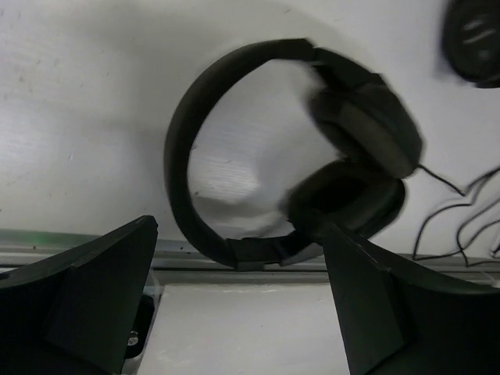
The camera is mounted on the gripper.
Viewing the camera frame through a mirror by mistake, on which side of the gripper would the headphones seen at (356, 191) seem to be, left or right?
Left.
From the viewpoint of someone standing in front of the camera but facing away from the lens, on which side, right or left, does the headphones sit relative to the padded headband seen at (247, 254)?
Right.
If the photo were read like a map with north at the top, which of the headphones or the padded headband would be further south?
The padded headband.
